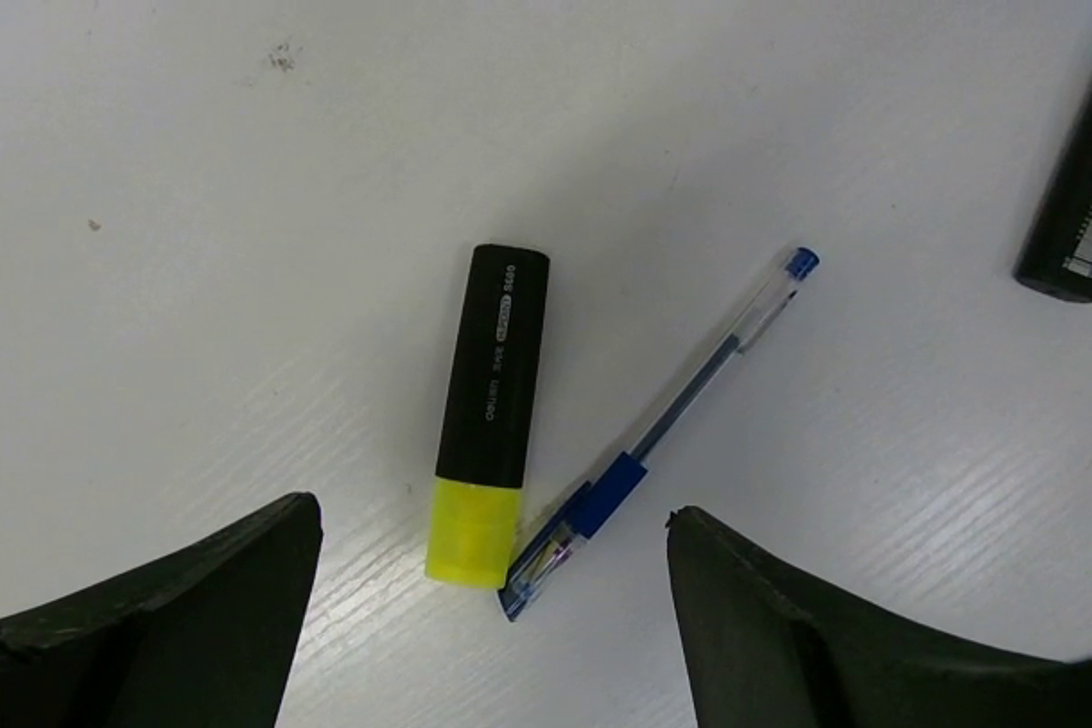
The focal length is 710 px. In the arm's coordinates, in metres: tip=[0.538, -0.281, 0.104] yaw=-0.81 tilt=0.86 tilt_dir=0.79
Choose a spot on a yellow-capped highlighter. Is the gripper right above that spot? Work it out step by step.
Yellow-capped highlighter: pixel (479, 470)
Spot straight below the gripper: (505, 486)
Offset right in the image ≈ -0.007 m
Offset up in the image ≈ 0.004 m
Image right, in the arm's axes = (cos(yaw), sin(yaw)) = (cos(-0.81), sin(-0.81)) = (0.689, -0.724)
Image up, in the arm's axes = (-sin(yaw), cos(yaw)) = (0.724, 0.689)
Move = offset right · image right + offset up · image up = -0.007 · (0.689, -0.724) + 0.004 · (0.724, 0.689) = (-0.002, 0.008) m
Goal = tip + move = (0.538, -0.281) + (-0.002, 0.008) = (0.536, -0.273) m
Distance to move = √((-0.002)² + 0.008²) = 0.008 m
Lined up (within 0.02 m)? 0.008 < 0.02, so yes
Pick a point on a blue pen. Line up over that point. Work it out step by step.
Blue pen: pixel (596, 501)
Spot straight below the gripper: (505, 486)
Offset right in the image ≈ 0.029 m
Offset up in the image ≈ -0.006 m
Image right, in the arm's axes = (cos(yaw), sin(yaw)) = (cos(-0.81), sin(-0.81)) = (0.689, -0.724)
Image up, in the arm's axes = (-sin(yaw), cos(yaw)) = (0.724, 0.689)
Move = offset right · image right + offset up · image up = 0.029 · (0.689, -0.724) + (-0.006) · (0.724, 0.689) = (0.016, -0.025) m
Goal = tip + move = (0.538, -0.281) + (0.016, -0.025) = (0.554, -0.306) m
Distance to move = √(0.016² + (-0.025)²) = 0.030 m
Lined up already (within 0.02 m)? 0.030 ≥ 0.02, so no
